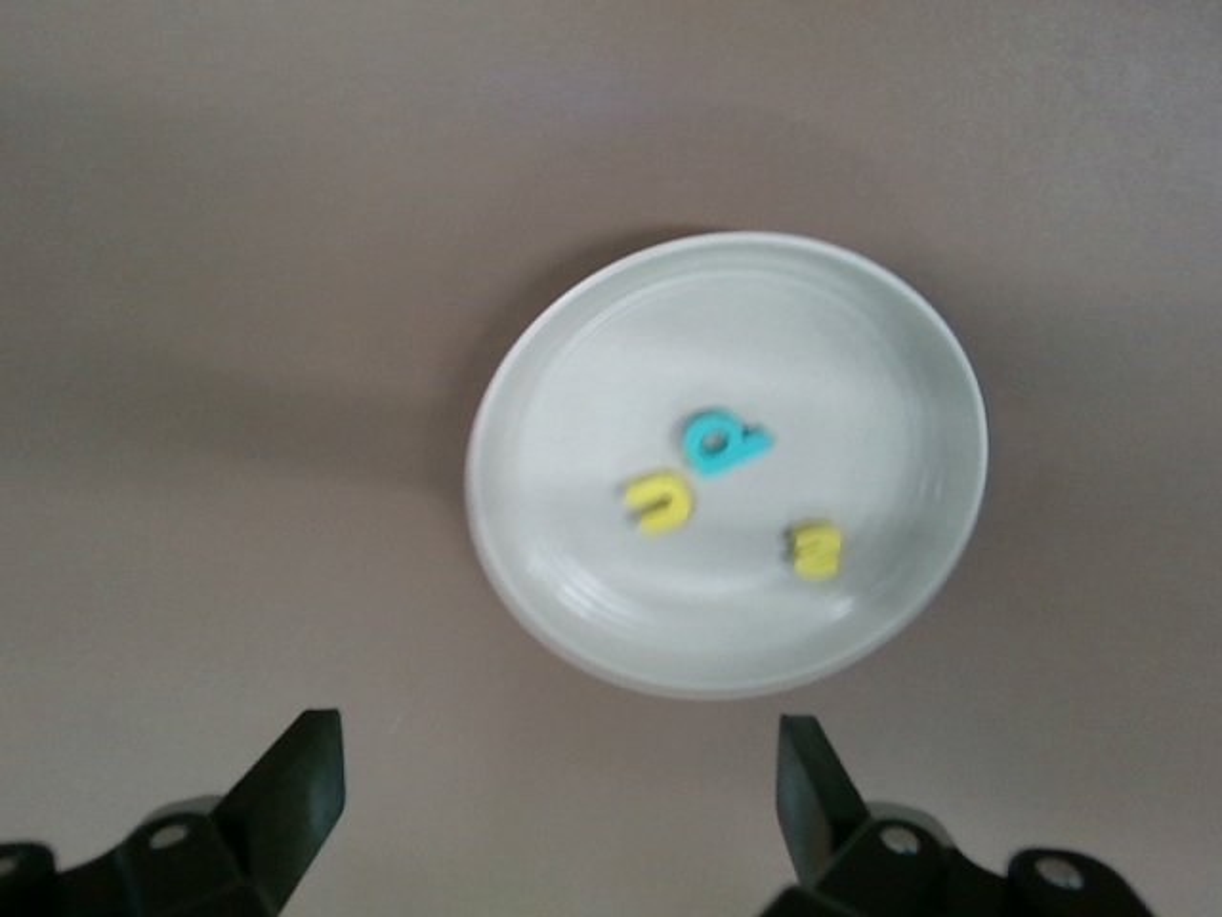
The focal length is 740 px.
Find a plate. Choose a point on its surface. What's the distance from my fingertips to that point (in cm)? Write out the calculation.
Where the fingertips would meet: at (567, 730), depth ≈ 16.4 cm
Plate: at (728, 457), depth ≈ 29.6 cm
Forward = object depth - fingertip depth = 29.6 - 16.4 = 13.2 cm
Right of the fingertips ≈ 5.6 cm
Down from the fingertips ≈ -6.1 cm
Distance = √(forward² + right² + down²) = √(13.2² + 5.6² + (-6.1)²) = 15.6 cm
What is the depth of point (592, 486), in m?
0.30
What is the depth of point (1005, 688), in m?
0.36
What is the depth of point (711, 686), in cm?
33.0
